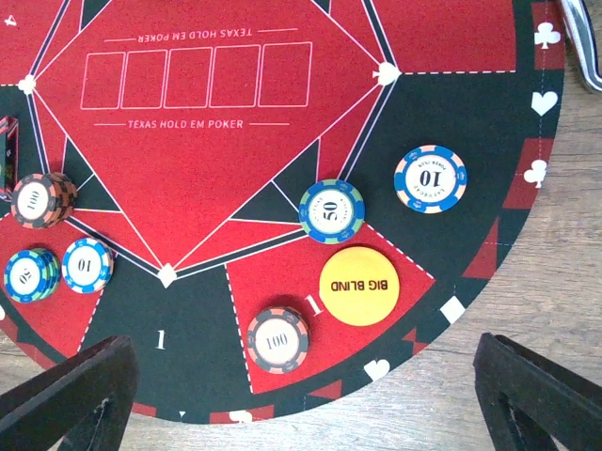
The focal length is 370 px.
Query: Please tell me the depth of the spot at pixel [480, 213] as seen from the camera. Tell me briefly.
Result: From where the picture was taken, the spot at pixel [480, 213] is about 21.8 cm away.
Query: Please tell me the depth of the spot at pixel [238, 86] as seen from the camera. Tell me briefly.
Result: From where the picture was taken, the spot at pixel [238, 86] is about 26.0 cm away.
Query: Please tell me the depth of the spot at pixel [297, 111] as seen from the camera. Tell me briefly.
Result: From where the picture was taken, the spot at pixel [297, 111] is about 24.9 cm away.
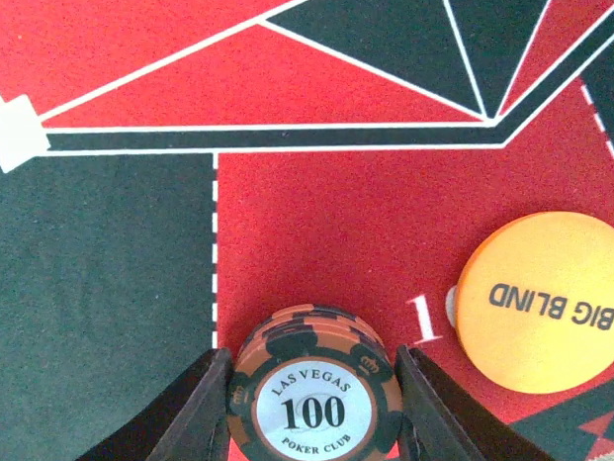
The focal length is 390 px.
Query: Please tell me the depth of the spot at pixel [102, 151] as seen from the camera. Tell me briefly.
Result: From where the picture was taken, the spot at pixel [102, 151] is about 8.9 cm away.
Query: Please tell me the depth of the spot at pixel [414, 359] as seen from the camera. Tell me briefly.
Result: From where the picture was taken, the spot at pixel [414, 359] is about 8.4 cm away.
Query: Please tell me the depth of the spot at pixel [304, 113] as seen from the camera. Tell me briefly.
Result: From where the picture was taken, the spot at pixel [304, 113] is about 8.9 cm away.
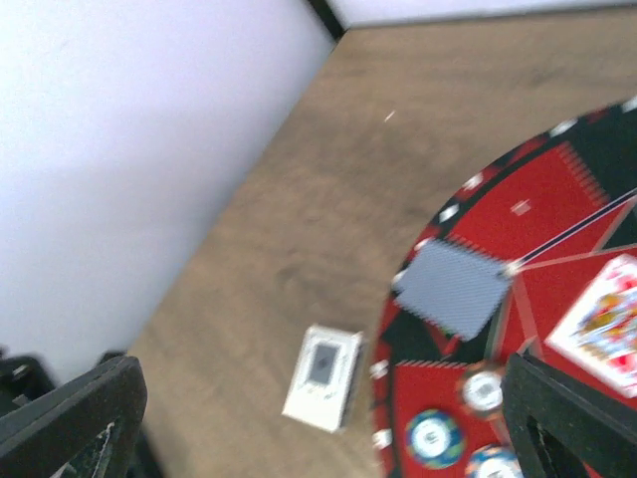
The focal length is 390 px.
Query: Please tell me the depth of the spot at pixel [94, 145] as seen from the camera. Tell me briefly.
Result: From where the picture was taken, the spot at pixel [94, 145] is about 56.5 cm away.
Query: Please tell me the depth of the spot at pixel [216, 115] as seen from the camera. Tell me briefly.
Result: From where the picture was taken, the spot at pixel [216, 115] is about 66.3 cm away.
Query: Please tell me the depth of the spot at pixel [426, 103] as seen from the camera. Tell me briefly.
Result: From where the picture was taken, the spot at pixel [426, 103] is about 49.8 cm away.
